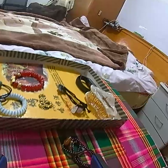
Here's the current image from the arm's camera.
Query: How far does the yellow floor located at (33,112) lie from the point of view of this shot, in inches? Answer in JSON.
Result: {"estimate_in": 8.9}
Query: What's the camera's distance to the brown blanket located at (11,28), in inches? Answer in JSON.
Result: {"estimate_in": 30.8}
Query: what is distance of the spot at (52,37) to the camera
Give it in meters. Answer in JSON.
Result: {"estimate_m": 0.926}
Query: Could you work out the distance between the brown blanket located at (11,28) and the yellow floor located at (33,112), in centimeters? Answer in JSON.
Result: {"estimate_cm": 80.6}
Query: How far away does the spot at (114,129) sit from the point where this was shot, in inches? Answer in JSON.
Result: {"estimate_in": 12.0}
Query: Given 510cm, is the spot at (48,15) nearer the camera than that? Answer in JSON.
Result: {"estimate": true}
